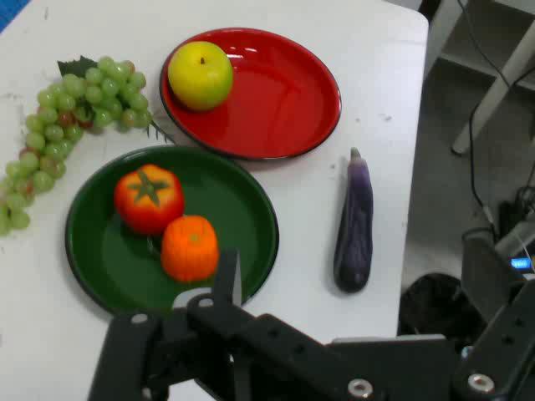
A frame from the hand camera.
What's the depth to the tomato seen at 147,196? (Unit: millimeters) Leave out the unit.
520
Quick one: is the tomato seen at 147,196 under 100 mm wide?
yes
